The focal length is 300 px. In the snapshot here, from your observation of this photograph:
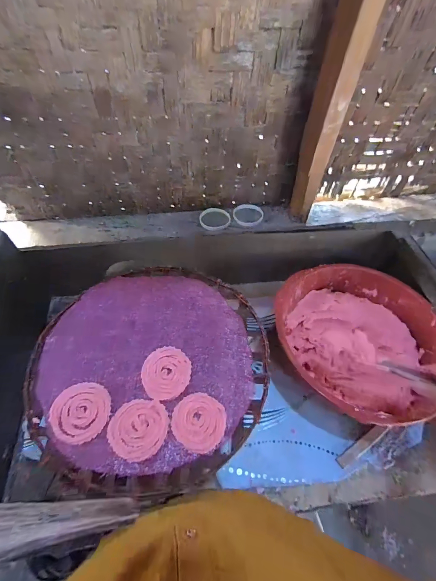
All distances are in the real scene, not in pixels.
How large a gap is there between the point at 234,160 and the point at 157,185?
22.0 cm

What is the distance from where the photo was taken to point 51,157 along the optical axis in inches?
28.26

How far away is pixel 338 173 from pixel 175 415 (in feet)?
2.65

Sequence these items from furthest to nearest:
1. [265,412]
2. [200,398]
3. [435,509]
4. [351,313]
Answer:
[435,509]
[351,313]
[265,412]
[200,398]

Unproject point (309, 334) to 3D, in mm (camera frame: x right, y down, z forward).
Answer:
(221, 106, 720)

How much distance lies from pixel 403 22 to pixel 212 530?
0.92 metres

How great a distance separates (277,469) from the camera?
0.59 meters

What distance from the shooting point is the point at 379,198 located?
101.4 cm

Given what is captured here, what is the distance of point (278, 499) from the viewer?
22.21 inches

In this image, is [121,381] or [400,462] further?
[400,462]

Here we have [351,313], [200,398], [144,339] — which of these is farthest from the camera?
[351,313]

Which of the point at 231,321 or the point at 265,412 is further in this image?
the point at 265,412

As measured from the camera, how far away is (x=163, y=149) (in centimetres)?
73.6

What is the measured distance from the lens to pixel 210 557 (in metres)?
0.28

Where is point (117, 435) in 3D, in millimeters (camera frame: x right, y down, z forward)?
(-143, 205, 425)

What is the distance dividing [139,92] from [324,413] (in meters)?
0.78

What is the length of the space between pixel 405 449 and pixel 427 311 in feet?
0.99

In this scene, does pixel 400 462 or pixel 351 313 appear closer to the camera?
pixel 400 462

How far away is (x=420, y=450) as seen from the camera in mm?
618

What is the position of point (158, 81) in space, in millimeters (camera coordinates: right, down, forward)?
(-121, -422, 605)

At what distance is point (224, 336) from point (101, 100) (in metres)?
0.55

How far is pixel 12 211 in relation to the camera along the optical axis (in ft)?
2.79

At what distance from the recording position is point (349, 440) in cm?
62.5
